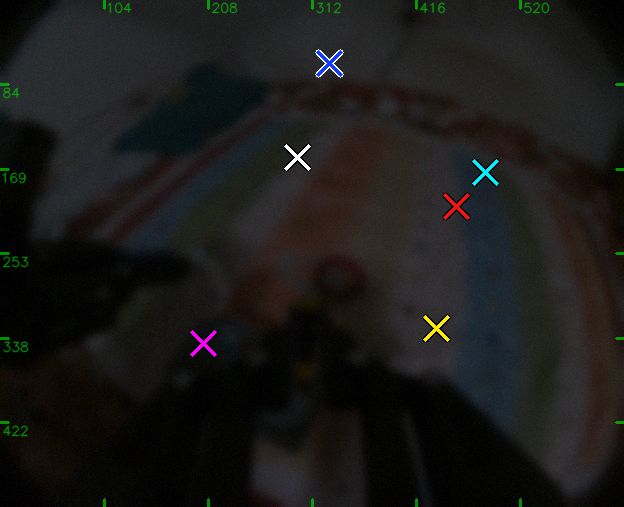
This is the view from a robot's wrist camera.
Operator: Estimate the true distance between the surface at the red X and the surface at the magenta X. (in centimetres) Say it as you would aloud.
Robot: Forty-eight centimetres.
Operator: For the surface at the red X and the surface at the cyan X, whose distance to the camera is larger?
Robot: The surface at the cyan X.
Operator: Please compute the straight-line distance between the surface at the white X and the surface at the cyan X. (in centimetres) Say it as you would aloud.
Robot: Fifty-one centimetres.
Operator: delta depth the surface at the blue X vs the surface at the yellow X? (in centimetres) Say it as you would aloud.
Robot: Fifty-seven centimetres.
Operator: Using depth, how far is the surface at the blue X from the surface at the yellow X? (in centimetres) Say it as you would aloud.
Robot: One hundred twelve centimetres.
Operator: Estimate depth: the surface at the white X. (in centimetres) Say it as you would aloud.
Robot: Fifty-five centimetres.
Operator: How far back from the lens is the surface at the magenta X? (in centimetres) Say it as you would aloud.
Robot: Twenty-two centimetres.
